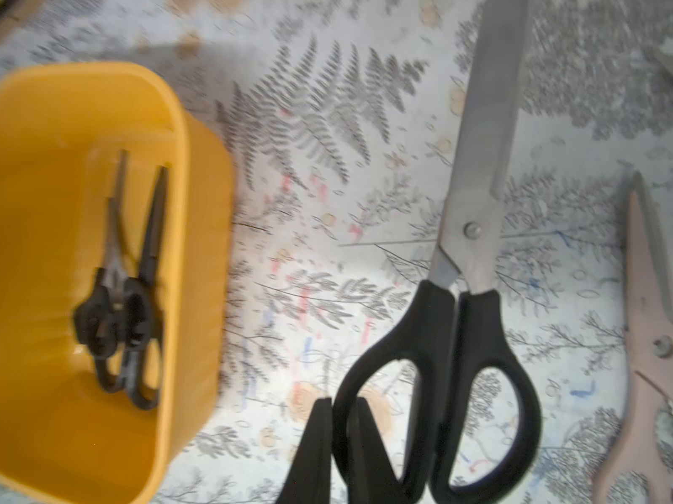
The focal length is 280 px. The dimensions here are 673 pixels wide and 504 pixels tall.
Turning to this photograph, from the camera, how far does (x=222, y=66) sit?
217 mm

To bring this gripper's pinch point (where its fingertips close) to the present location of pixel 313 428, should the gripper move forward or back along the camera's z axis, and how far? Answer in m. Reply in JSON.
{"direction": "back", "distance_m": 0.017}

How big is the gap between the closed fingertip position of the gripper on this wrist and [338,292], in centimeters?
10.5

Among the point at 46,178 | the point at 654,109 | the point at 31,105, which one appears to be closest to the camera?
the point at 654,109

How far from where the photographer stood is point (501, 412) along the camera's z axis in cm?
17.5

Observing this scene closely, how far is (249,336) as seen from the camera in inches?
8.41

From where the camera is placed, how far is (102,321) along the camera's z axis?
0.225m

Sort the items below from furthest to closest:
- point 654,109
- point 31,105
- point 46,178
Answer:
point 46,178 → point 31,105 → point 654,109

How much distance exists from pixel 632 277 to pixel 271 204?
22.1 cm

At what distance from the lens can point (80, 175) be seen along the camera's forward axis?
0.782 feet

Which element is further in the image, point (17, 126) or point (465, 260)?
point (17, 126)

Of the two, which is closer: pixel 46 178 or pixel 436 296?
pixel 436 296

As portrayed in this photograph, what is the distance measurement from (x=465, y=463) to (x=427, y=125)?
20.5 centimetres

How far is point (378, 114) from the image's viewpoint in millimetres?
190

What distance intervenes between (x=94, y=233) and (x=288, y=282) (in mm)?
180

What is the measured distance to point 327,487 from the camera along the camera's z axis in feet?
0.199

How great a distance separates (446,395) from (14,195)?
302 millimetres

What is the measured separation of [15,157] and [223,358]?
19.9 cm

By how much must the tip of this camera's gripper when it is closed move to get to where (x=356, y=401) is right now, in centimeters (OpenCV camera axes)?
(0.5, -0.6, -0.5)

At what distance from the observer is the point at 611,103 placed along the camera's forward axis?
0.525ft

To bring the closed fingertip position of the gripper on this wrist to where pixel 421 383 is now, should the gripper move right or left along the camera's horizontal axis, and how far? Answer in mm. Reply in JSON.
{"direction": "right", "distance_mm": 25}

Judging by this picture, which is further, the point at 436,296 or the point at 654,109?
the point at 654,109

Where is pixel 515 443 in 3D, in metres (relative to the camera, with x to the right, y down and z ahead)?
(0.058, 0.058, 0.092)

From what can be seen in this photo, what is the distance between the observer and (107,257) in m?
0.231

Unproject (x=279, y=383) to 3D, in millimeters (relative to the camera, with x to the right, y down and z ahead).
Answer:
(-41, 90, 209)

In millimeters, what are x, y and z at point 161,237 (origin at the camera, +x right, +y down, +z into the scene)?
(-137, -11, 224)

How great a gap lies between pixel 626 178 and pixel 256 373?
0.263 metres
